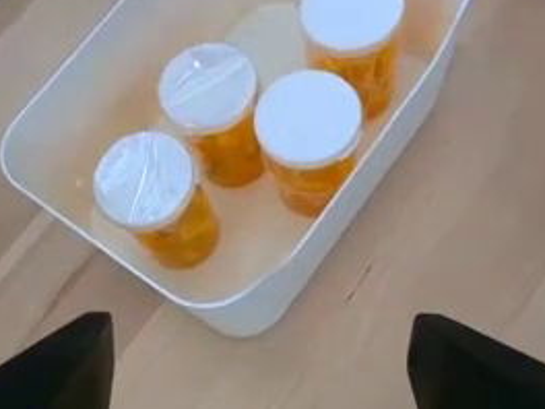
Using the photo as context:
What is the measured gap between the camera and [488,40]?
38.3 centimetres

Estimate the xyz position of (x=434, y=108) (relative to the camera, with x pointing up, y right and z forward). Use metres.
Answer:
(0.050, 0.084, 0.369)

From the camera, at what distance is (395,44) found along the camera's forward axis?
31.3 centimetres

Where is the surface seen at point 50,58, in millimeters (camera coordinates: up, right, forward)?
(94, -144, 422)

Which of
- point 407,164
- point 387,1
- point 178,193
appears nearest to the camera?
point 178,193

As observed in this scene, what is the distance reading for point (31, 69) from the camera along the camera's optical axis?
0.420 m

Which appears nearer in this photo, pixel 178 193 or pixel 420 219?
pixel 178 193

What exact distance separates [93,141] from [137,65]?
46 mm

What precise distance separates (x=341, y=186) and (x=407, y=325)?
80 mm

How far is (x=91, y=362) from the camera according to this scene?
8.8 centimetres

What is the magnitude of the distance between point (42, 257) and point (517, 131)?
0.260 m

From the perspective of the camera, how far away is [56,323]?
343 mm

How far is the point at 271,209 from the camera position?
0.352m

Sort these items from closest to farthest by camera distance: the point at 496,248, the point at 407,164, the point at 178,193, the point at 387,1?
the point at 178,193, the point at 387,1, the point at 496,248, the point at 407,164

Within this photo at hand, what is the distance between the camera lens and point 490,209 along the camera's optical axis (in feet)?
1.118

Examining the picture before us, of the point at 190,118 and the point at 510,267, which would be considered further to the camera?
the point at 510,267

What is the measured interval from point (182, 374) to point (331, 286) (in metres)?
0.085

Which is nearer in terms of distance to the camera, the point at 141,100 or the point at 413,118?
the point at 413,118

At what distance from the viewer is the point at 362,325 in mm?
324

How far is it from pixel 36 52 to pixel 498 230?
0.981 feet

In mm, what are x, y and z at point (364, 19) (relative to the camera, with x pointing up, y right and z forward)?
(82, 40, 309)

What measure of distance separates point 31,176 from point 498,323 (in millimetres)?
228

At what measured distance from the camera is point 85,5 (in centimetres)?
43.7
